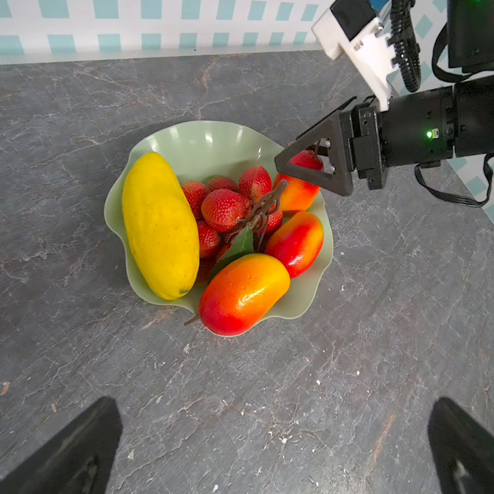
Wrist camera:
If the mango seen at x=250, y=284 is dragged toward the long yellow fruit seen at x=160, y=222, which side of the mango seen at x=250, y=284 leads, left or right? Format: JSON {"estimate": "left"}
Tracing a straight line with your finger from the mango seen at x=250, y=284 toward the long yellow fruit seen at x=160, y=222, do you move left or right? Format: JSON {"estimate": "left"}
